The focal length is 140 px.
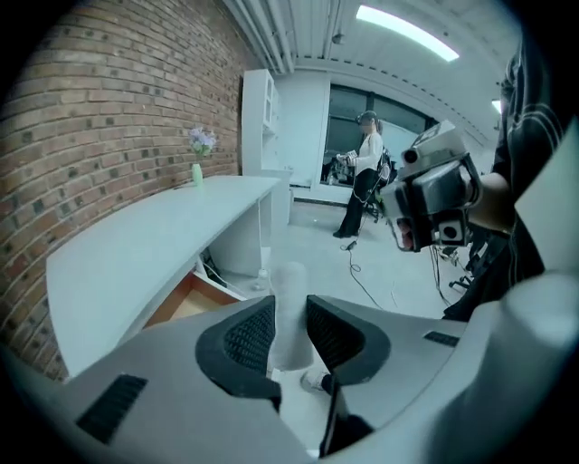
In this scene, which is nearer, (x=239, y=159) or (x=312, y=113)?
(x=239, y=159)

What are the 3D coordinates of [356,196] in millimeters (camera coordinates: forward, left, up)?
(1571, -850, 457)

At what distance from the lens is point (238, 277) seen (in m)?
1.166

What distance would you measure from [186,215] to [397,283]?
1773 millimetres

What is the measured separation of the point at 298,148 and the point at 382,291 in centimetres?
277.3

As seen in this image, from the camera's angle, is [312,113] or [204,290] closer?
[204,290]

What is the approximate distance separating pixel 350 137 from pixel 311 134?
102.8 cm

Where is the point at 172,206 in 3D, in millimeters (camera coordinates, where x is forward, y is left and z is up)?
(449, 470, 108)

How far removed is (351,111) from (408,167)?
12.095ft

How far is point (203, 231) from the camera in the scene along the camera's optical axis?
0.309 m

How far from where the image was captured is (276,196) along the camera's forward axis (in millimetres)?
1730

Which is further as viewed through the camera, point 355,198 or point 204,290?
point 355,198

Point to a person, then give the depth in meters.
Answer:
(367, 173), 1.390 meters

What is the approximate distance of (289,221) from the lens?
87.32 inches

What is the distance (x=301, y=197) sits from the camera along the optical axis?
3.124 m

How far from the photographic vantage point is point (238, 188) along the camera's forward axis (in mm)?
702

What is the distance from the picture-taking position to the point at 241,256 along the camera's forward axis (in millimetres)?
1070

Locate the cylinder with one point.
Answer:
(290,298)

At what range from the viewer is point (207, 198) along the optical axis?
21.26 inches
